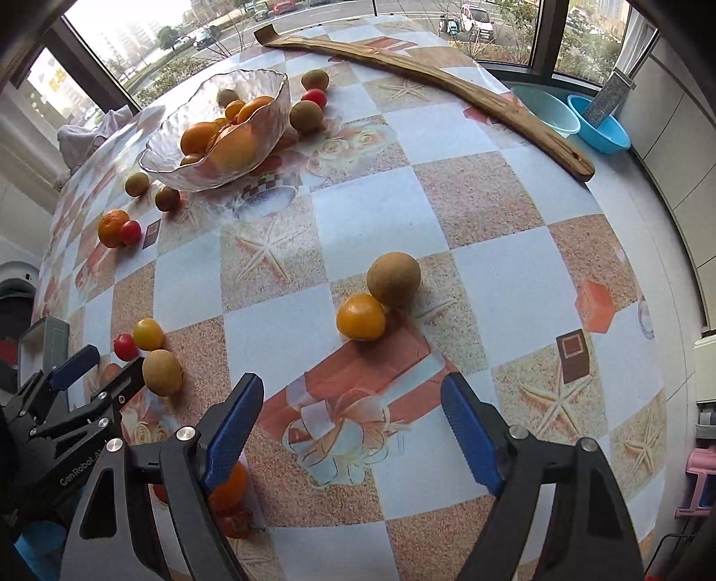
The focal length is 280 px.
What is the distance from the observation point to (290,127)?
7.36 inches

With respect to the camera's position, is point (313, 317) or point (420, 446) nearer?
point (420, 446)

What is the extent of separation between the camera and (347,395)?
4.97 inches

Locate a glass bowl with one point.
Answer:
(156,163)

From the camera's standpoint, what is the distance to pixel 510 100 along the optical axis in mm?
155

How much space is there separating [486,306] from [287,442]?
121mm

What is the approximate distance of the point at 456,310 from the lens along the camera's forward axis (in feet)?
0.42

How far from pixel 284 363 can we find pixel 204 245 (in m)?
0.10

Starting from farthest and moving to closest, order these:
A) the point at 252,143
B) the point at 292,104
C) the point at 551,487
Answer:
the point at 292,104 → the point at 252,143 → the point at 551,487

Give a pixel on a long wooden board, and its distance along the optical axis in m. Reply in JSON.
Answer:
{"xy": [429, 76], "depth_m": 0.167}

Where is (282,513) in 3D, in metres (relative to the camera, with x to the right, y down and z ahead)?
(-0.037, 0.112, 0.113)

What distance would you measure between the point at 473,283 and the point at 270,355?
0.11 meters

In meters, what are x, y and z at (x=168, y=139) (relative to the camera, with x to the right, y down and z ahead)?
(-0.159, -0.145, 0.169)

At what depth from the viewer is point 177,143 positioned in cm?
17.7

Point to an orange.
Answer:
(228, 489)

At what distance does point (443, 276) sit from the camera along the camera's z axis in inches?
5.25

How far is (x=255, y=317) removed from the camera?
0.15 metres

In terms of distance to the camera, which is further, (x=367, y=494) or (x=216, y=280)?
(x=216, y=280)

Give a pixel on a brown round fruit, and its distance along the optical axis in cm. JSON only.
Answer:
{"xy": [394, 279], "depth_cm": 11.7}

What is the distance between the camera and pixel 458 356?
0.12 m

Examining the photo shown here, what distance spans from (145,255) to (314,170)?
156mm

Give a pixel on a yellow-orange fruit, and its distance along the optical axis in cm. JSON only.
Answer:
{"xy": [361, 321], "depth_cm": 11.6}
